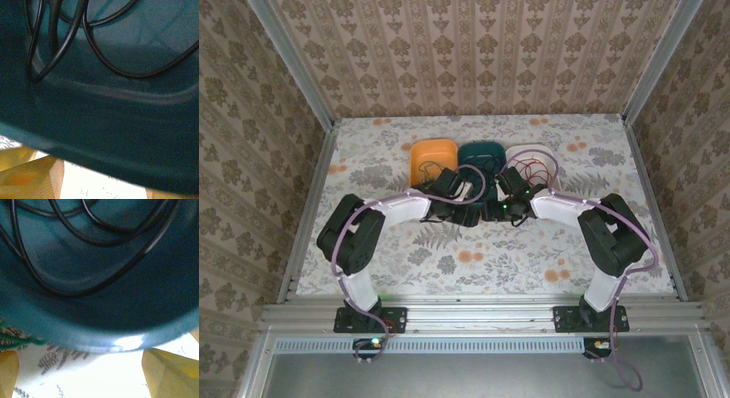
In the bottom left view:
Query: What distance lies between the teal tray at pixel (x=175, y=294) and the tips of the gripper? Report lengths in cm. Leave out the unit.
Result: 6.2
